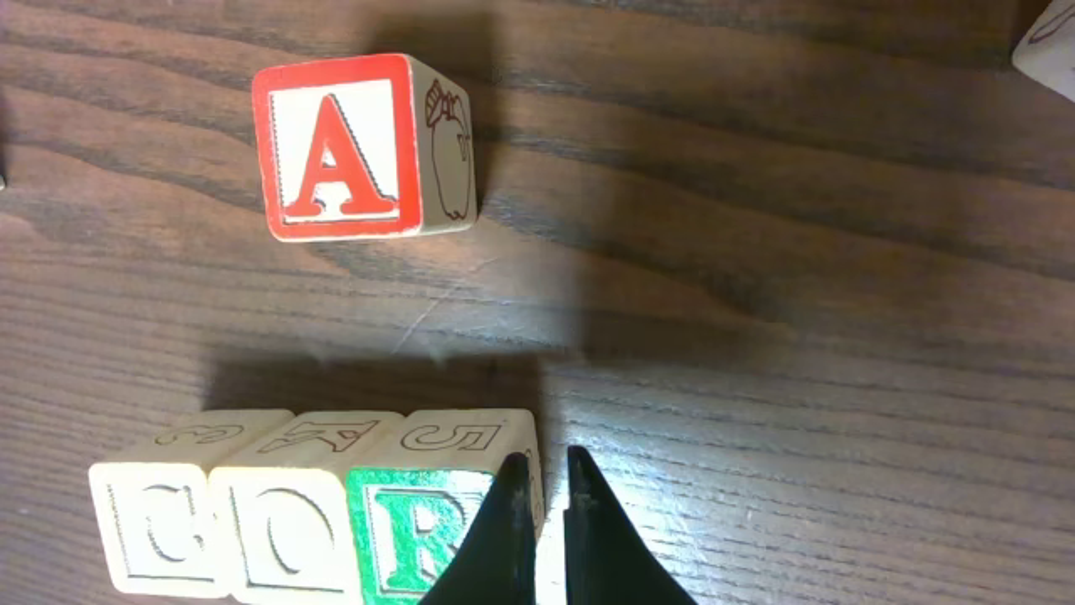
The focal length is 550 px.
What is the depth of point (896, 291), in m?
0.103
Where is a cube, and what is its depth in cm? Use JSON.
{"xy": [289, 563], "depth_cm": 10.5}
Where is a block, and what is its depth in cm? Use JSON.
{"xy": [363, 116], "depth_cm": 8.9}
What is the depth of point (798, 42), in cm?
10.0
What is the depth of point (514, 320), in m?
0.120
